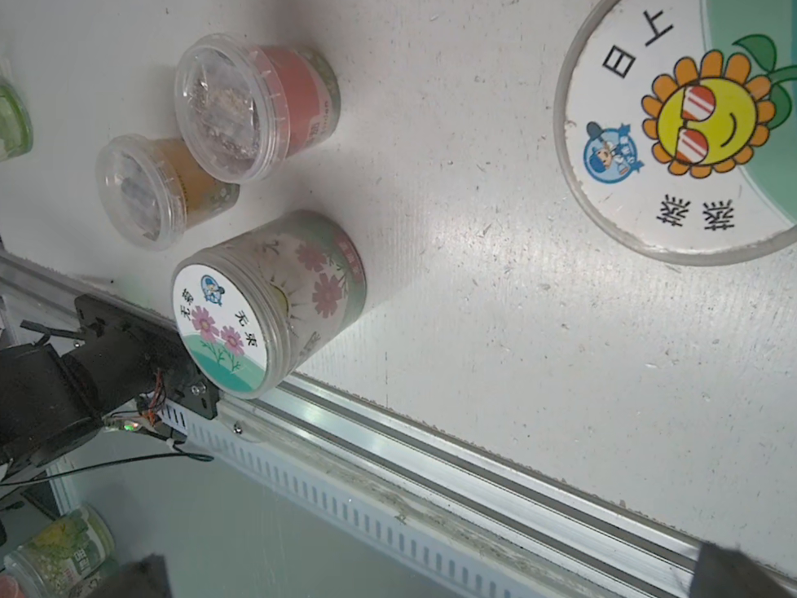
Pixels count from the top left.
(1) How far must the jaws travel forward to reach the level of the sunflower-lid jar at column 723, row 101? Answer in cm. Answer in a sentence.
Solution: To be level with the sunflower-lid jar at column 723, row 101, the gripper must still advance 8.8cm.
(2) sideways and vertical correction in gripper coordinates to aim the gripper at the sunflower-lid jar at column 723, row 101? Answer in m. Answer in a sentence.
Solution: In the tool frame, pointing the fingers straight at the sunflower-lid jar at column 723, row 101 calls for a shift of 0.088m to the right and 0.059m up.
